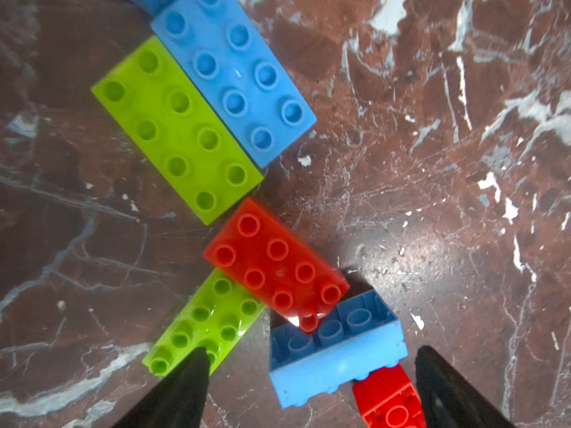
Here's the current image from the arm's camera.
required jaw opening for the lime green brick located at (147, 94): 3.1 cm.
real distance the lime green brick located at (147, 94) to the blue studded plastic brick located at (209, 35): 3.2 cm.
